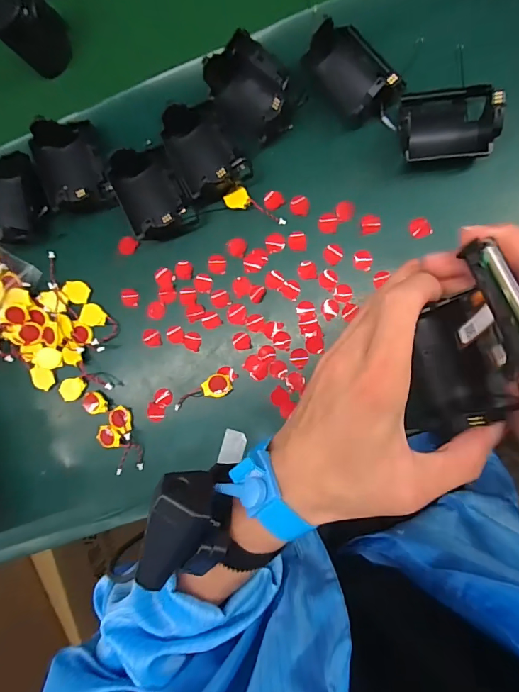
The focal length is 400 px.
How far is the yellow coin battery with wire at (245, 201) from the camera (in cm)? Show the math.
Opposite edges: (222, 200), (286, 220)
Physical size ~ 5.6 cm
Size in the image = sqrt((286 - 222)**2 + (220 - 200)**2) = 67 px
Depth = focal length * physical size / size in the image = 400 * 5.6 / 67 = 33.4 cm
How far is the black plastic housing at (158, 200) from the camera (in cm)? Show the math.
Opposite edges: (124, 148), (169, 238)
Physical size ~ 8.3 cm
Size in the image = sqrt((169 - 124)**2 + (238 - 148)**2) = 101 px
Depth = focal length * physical size / size in the image = 400 * 8.3 / 101 = 32.9 cm
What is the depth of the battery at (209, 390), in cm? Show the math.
Opposite edges: (174, 405), (233, 384)
Physical size ~ 5.4 cm
Size in the image = sqrt((233 - 174)**2 + (405 - 384)**2) = 63 px
Depth = focal length * physical size / size in the image = 400 * 5.4 / 63 = 34.3 cm
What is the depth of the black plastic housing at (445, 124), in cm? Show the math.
Opposite edges: (397, 128), (503, 119)
Physical size ~ 8.1 cm
Size in the image = sqrt((503 - 397)**2 + (128 - 119)**2) = 106 px
Depth = focal length * physical size / size in the image = 400 * 8.1 / 106 = 30.6 cm
